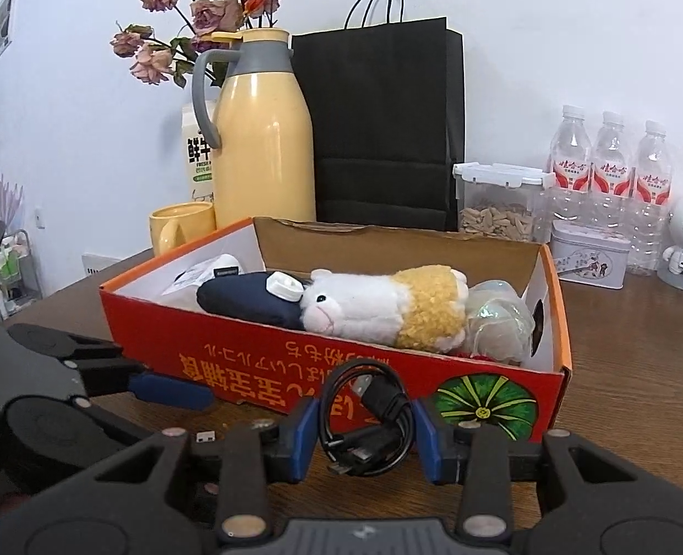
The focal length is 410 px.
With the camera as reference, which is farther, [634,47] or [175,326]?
[634,47]

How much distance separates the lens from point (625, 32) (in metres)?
0.414

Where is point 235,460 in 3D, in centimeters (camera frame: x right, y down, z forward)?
(-2.2, 3.7, 7.6)

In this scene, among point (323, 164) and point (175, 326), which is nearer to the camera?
point (175, 326)

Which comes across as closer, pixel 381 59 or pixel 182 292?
pixel 182 292

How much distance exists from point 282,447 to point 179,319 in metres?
0.183

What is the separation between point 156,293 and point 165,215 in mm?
257

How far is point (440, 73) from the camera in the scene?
0.469 meters

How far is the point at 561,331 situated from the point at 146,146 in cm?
102.4

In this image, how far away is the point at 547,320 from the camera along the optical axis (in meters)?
0.246

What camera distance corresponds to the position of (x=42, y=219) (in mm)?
1338

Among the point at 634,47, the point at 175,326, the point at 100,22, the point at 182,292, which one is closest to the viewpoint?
the point at 175,326

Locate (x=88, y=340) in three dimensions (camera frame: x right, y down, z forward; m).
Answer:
(-0.153, 0.035, 0.210)

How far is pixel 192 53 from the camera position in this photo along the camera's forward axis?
0.619 meters

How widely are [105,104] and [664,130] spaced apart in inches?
50.33

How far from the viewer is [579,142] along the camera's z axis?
48.8 cm

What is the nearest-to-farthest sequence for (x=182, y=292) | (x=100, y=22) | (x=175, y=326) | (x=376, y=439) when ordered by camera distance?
(x=376, y=439), (x=175, y=326), (x=182, y=292), (x=100, y=22)

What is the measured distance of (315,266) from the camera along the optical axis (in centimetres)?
47.1

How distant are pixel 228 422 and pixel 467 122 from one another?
54.7 centimetres

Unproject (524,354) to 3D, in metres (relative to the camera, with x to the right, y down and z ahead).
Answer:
(0.131, 0.054, 0.270)

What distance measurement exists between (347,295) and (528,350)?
136 millimetres

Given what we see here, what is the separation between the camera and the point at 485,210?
1.614ft

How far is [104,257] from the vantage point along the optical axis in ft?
3.847
